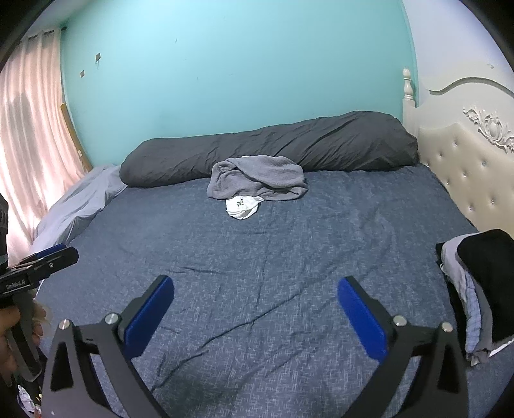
1. Judging by true size rather than image size, which is smaller: the small white garment at <240, 206> or the grey garment at <268, 177>?
[1] the small white garment
[2] the grey garment
1
2. The dark grey pillow at <350, 141> doesn't move. Which way, right or left, does the small white garment at <240, 206> need to travel in the image to reach it?
[1] left
[2] right
2
3. If you use the grey garment at <268, 177> as a reference, is the dark grey pillow at <350, 141> on the left or the right in the photo?
[1] right
[2] left
1
4. If the robot picked up the small white garment at <240, 206>, which way would it have to carry it in the image to reach the dark grey pillow at <350, 141>, down or up?
[1] up
[2] down
1
